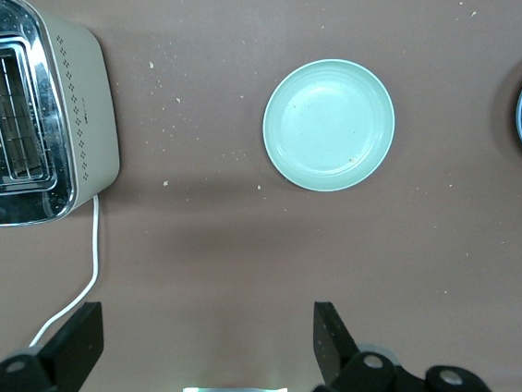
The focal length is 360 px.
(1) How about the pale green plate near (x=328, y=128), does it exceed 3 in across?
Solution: Yes.
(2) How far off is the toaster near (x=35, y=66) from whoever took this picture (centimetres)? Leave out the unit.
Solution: 37.1
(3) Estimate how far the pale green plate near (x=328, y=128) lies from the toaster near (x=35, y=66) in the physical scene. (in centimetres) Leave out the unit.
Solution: 40.3
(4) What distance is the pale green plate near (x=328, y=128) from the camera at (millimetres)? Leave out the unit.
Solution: 557
